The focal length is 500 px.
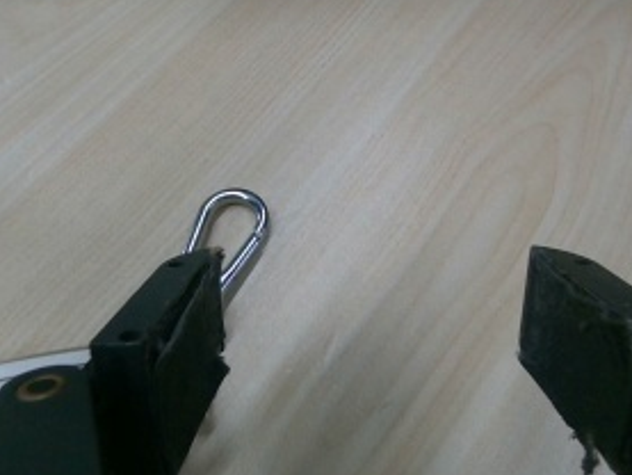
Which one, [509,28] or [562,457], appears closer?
[562,457]

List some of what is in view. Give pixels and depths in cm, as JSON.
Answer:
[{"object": "carabiner", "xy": [231, 231], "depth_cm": 15.4}]

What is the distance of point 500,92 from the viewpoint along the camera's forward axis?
171 millimetres

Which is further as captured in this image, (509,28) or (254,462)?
(509,28)

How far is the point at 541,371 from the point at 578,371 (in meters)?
0.011

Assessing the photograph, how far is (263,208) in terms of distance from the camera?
153 mm

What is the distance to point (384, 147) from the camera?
0.538ft

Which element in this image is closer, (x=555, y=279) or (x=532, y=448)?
(x=555, y=279)

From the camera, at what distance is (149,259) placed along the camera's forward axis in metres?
0.151

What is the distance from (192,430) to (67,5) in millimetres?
185

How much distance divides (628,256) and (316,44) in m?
0.128

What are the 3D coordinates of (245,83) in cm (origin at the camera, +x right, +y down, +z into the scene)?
(-2.5, -5.5, 17.8)

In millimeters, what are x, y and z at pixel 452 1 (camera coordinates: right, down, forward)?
(53, -92, 191)

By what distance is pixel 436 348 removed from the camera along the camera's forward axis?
5.35 inches

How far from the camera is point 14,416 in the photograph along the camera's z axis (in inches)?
2.42

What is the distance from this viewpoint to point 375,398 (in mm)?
131

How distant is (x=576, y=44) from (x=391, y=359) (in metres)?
0.137

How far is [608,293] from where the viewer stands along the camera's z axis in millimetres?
75
